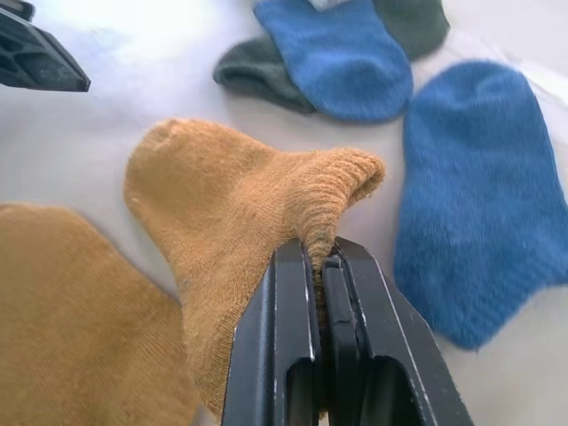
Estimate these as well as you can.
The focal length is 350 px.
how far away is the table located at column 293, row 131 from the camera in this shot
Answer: 21.5 centimetres
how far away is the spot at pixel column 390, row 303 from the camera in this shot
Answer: 6.5 centimetres
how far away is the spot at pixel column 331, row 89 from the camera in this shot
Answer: 20.9 centimetres
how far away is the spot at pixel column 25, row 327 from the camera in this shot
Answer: 14.1 centimetres
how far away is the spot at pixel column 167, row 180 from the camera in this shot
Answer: 16.1 centimetres
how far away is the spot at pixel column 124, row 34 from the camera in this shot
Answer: 28.0 centimetres
